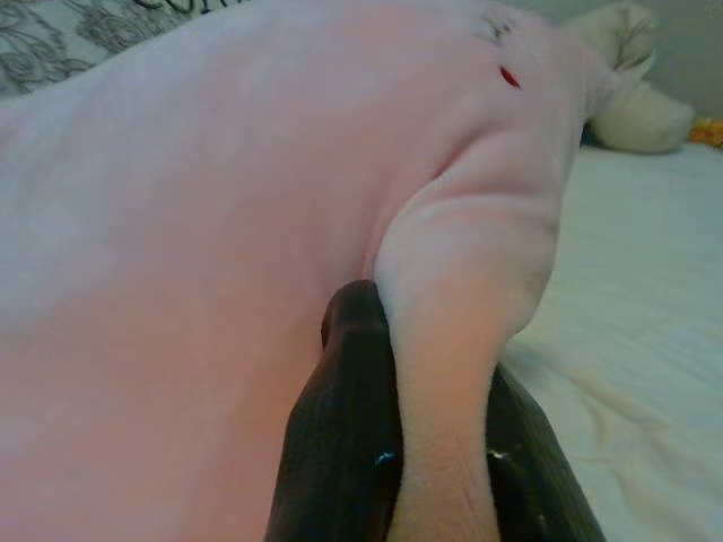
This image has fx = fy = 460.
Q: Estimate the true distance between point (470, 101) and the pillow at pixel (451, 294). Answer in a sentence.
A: The 3D distance between point (470, 101) and the pillow at pixel (451, 294) comes to 7.4 centimeters.
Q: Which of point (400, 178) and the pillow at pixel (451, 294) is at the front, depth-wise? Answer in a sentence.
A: Depth-wise, of point (400, 178) and the pillow at pixel (451, 294), the nearer is the pillow at pixel (451, 294).
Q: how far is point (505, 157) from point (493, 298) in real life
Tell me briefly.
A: The straight-line distance between point (493, 298) and point (505, 157) is 5.5 centimeters.
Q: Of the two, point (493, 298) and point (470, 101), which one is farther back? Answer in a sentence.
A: Between point (493, 298) and point (470, 101), the more distant from the lens is point (470, 101).
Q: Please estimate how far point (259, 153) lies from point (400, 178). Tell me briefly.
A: distance from point (259, 153) to point (400, 178) is roughly 3.7 centimeters
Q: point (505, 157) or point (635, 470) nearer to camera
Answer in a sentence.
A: Of point (505, 157) and point (635, 470), the camera is closer to point (505, 157).
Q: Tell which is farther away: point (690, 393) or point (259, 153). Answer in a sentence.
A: Between point (259, 153) and point (690, 393), the one that lies farther from the camera is point (690, 393).
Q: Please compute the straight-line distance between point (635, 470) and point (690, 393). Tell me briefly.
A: The distance of point (635, 470) from point (690, 393) is about 11.7 centimeters.
